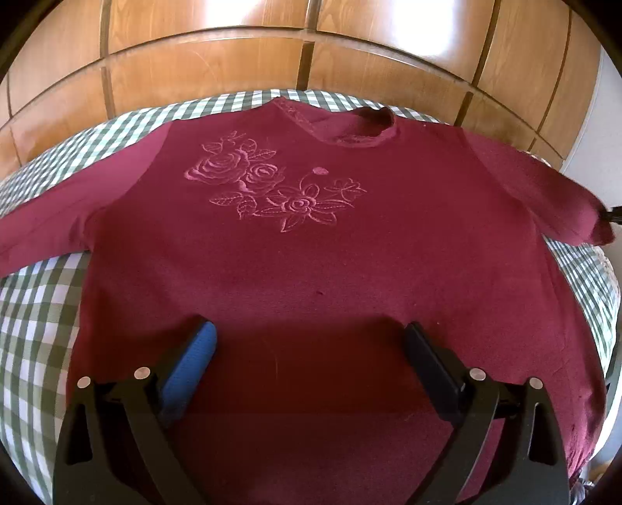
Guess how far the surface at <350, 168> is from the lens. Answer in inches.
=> Approximately 7.0 in.
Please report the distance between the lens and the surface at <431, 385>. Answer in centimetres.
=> It's 7.6 cm away.
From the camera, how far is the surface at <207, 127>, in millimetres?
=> Looks like 191 mm.
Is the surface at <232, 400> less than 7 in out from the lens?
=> Yes
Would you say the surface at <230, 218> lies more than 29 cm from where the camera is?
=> No
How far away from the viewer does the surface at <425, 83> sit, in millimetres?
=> Approximately 356 mm.
